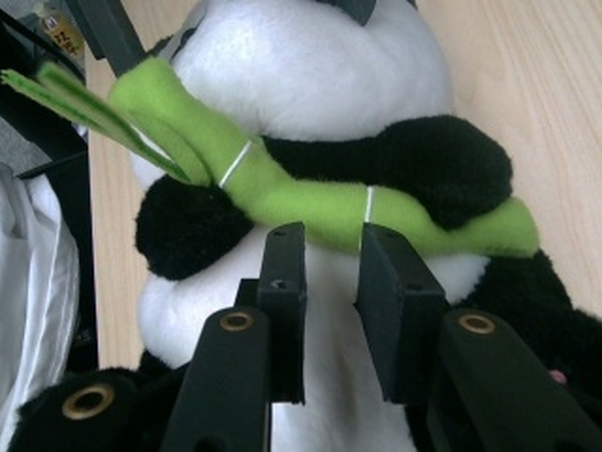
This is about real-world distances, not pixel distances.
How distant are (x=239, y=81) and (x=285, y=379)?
0.293 ft

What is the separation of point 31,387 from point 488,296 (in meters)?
0.31

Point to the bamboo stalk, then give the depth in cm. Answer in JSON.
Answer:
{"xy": [307, 202], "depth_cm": 11.9}

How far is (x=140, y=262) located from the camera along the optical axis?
238 millimetres

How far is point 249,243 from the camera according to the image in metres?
0.12

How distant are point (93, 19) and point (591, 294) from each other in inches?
9.14

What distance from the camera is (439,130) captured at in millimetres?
122

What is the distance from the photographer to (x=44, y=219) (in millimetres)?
338

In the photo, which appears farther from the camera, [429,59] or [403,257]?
[429,59]

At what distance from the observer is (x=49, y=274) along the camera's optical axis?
308mm

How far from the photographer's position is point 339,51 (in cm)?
13.1

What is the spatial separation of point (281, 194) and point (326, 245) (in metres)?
0.02

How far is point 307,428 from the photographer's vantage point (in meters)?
0.11

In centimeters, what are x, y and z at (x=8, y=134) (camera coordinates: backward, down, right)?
(-115.9, -26.6, -85.3)

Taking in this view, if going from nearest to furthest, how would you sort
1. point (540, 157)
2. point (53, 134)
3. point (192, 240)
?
point (192, 240), point (540, 157), point (53, 134)

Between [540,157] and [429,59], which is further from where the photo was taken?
[540,157]

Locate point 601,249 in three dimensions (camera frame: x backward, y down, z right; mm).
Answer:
(-199, 11, 144)

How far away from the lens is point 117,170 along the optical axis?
25.9cm
